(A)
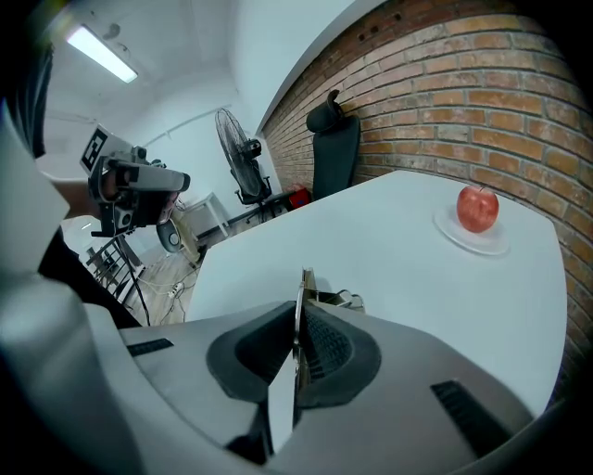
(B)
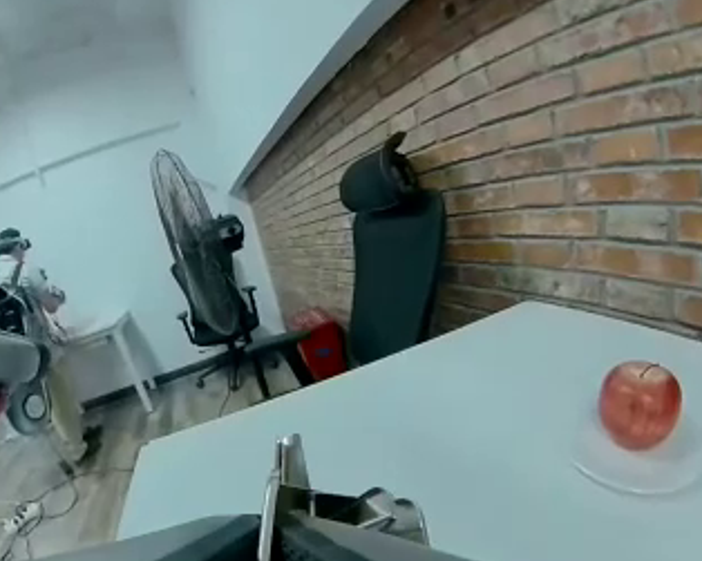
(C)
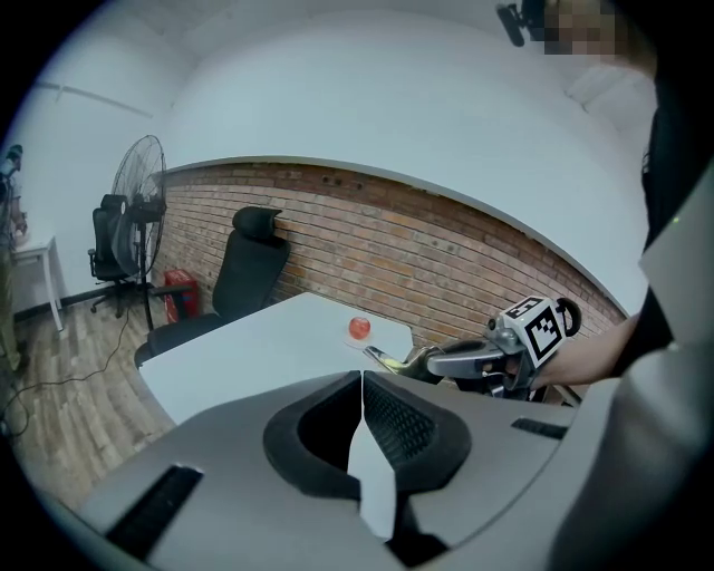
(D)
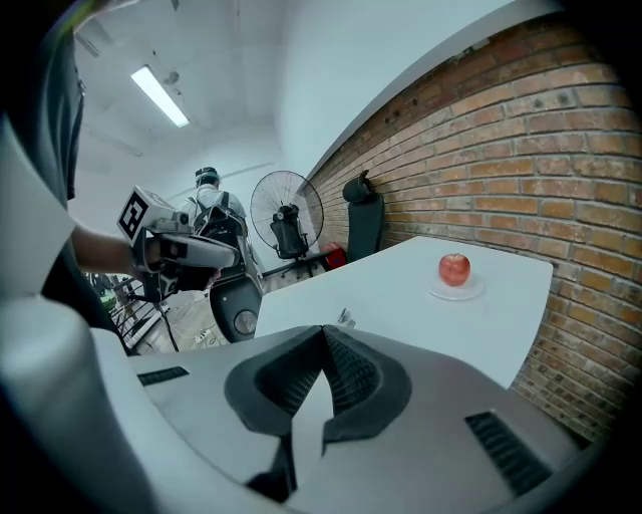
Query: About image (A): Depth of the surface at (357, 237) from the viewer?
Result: About 25.0 centimetres
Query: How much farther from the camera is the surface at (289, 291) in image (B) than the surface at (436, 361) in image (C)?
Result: 225.3 centimetres
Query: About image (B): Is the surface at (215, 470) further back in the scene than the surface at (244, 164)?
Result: No
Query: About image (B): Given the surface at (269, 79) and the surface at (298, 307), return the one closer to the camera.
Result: The surface at (269, 79)
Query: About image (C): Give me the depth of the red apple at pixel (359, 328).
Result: About 58.3 centimetres
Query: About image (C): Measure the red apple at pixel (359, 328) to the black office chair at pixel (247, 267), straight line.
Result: About 70.0 centimetres
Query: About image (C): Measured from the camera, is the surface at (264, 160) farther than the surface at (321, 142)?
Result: Yes
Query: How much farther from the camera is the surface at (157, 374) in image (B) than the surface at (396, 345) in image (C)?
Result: 193.6 centimetres
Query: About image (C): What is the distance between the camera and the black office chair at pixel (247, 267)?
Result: About 81.5 centimetres
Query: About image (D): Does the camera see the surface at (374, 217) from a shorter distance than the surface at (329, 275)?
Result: No
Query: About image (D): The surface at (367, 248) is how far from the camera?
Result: About 88.9 centimetres
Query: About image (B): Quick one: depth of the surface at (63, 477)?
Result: About 137.6 centimetres
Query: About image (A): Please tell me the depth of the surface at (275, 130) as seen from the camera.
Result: About 158.6 centimetres
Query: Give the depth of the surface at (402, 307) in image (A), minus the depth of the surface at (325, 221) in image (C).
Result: -74.2 centimetres
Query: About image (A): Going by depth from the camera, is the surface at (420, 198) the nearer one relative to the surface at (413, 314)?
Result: No
